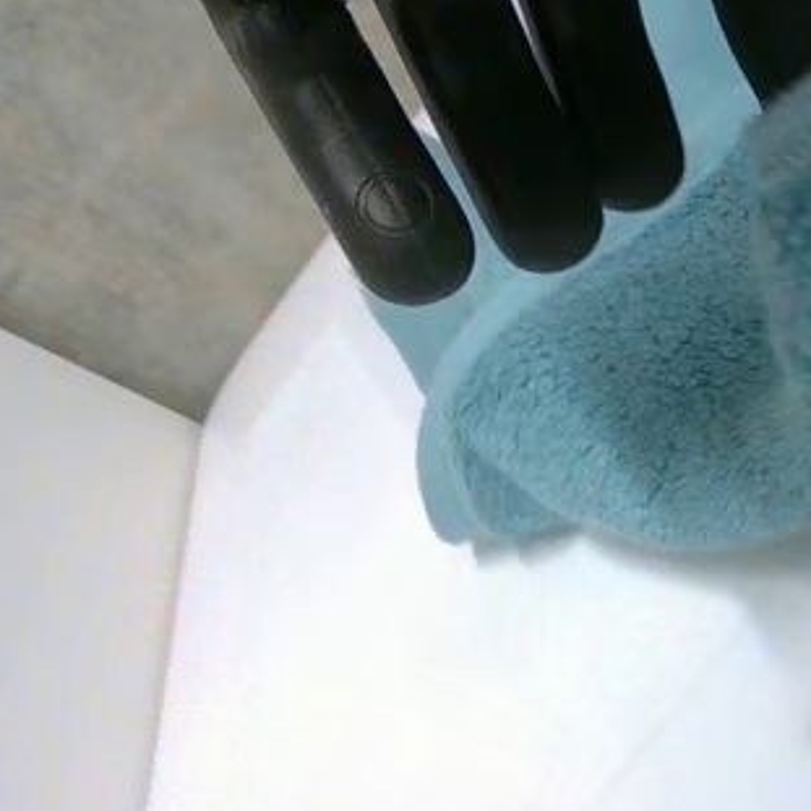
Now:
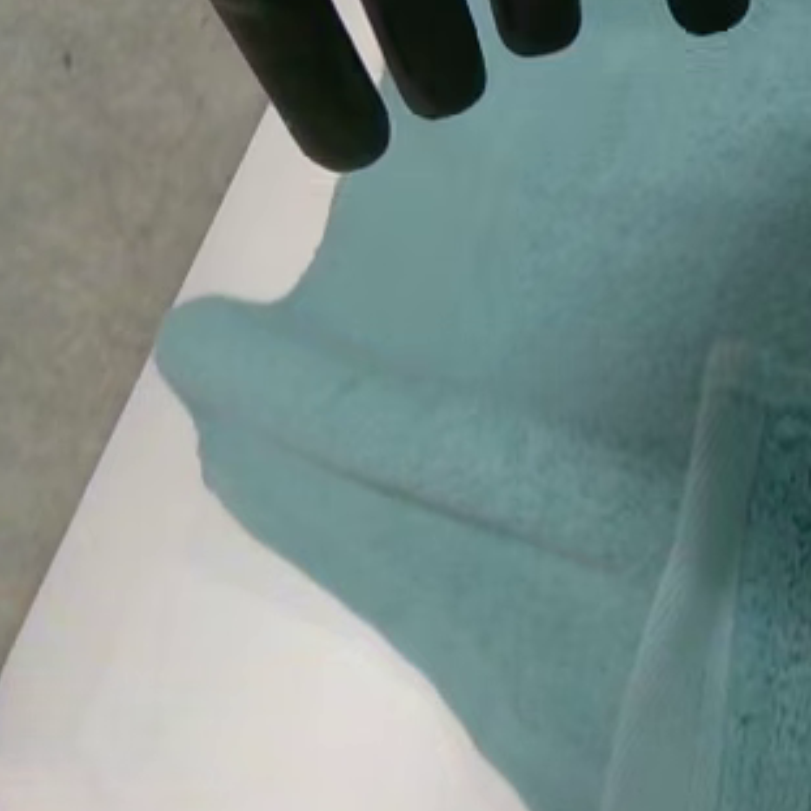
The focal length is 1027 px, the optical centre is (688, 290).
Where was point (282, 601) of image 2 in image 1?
[390, 373]
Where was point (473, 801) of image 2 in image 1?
[427, 567]
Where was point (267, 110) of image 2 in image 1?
out of view
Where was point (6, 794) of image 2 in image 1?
[208, 456]
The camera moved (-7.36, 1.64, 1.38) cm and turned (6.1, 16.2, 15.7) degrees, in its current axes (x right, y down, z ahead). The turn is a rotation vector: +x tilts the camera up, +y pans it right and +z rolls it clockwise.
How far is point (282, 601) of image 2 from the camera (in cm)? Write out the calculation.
Match in image 1: (390, 373)
Lens distortion: small
With the camera's turn undone = (390, 373) rotated by (-6.1, -16.2, -15.7) degrees = (88, 637)
Disparity in x = 88 - 282 = -194 px
Pixels from centre = 88 - 688 = -600 px
Depth = (focal length · move right - pixels from centre · move ahead) / disparity = (1027 · (-7.36) - (-600) · 1.38) / (-194) = (-7558.72 - (-828)) / (-194) = -6730.72 / (-194) = 34.7 cm
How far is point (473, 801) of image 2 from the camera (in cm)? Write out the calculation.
Match in image 1: (427, 567)
Lens distortion: small
With the camera's turn undone = (427, 567) rotated by (-6.1, -16.2, -15.7) degrees = (189, 842)
Disparity in x = 189 - 473 = -284 px
Pixels from centre = 189 - 688 = -499 px
Depth = (focal length · move right - pixels from centre · move ahead) / disparity = (1027 · (-7.36) - (-499) · 1.38) / (-284) = (-7558.72 - (-688.62)) / (-284) = -6870.1 / (-284) = 24.2 cm
